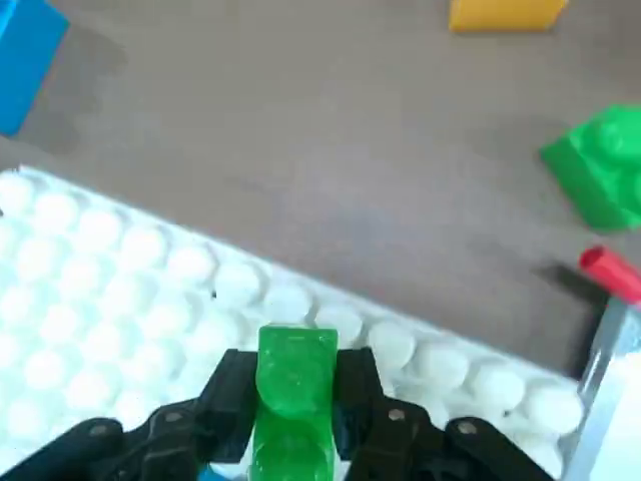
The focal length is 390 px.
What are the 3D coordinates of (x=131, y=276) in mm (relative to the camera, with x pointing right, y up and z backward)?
(-117, -19, -235)

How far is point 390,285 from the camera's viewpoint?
0.254m

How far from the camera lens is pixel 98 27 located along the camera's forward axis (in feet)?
0.919

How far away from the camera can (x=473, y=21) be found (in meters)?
0.244

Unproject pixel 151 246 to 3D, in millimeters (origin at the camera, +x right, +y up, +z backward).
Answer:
(-104, -1, -233)

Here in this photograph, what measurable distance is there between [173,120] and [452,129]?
7.54 inches

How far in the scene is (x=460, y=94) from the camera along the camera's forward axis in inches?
10.01

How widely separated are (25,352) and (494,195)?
1.030 ft

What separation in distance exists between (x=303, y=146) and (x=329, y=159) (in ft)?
0.064

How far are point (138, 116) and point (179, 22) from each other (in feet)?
0.241

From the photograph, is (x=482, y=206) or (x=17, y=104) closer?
(x=482, y=206)

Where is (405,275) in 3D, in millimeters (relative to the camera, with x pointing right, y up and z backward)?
(53, -20, -254)

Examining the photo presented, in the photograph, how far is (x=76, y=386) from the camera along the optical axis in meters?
0.235

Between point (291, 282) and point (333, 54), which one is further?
point (333, 54)

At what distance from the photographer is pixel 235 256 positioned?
240 mm

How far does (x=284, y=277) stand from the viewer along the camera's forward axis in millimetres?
234

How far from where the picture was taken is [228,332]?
8.95 inches

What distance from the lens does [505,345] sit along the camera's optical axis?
247 millimetres

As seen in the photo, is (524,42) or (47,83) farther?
(47,83)

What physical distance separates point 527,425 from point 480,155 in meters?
0.164

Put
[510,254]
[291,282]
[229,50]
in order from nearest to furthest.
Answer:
1. [291,282]
2. [510,254]
3. [229,50]

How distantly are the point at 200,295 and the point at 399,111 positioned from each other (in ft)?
0.575

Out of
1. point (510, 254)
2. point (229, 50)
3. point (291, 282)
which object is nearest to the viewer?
point (291, 282)
